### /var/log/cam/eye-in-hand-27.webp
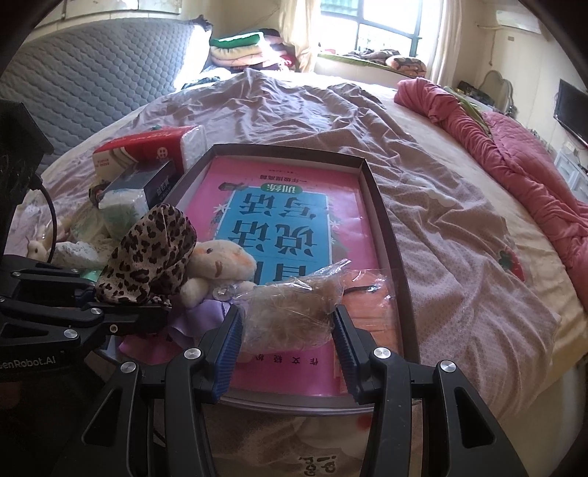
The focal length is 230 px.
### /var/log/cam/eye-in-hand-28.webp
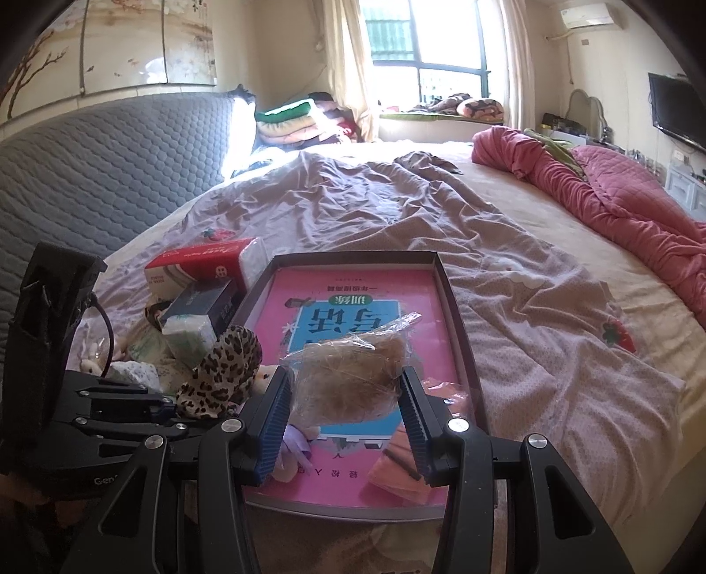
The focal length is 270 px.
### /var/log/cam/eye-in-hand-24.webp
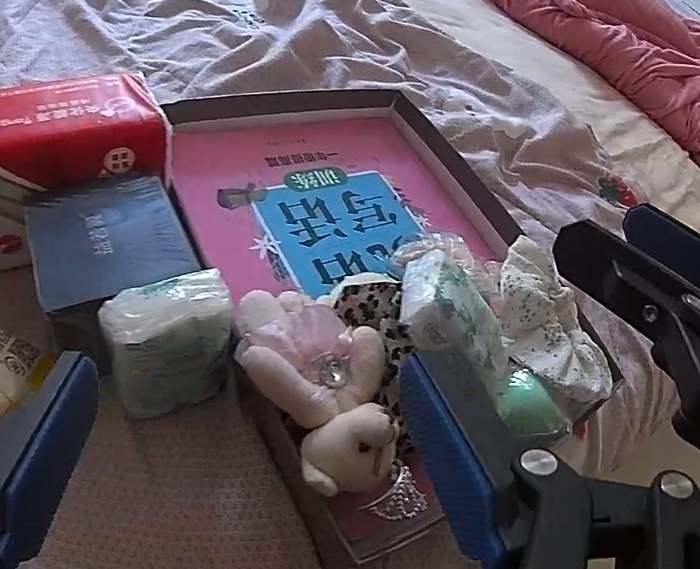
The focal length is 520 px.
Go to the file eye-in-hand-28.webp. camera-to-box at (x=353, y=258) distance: 0.361 metres
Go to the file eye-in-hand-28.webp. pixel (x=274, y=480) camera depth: 0.163 metres
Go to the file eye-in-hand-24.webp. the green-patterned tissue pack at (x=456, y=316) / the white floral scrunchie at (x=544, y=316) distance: 0.086 metres
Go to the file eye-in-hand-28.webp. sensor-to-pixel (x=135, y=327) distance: 0.325 metres
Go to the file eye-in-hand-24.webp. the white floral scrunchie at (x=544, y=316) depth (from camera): 0.285 metres
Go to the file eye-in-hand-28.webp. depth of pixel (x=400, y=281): 0.341 metres
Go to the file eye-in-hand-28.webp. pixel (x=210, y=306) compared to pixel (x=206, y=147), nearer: Pixel (x=210, y=306)
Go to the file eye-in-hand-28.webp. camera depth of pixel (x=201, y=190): 1.062 metres
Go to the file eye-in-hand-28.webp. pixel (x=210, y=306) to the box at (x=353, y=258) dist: 0.194 metres
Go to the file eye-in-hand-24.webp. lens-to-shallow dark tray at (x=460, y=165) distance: 0.397 metres
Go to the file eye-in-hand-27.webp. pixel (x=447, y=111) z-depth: 0.626 metres
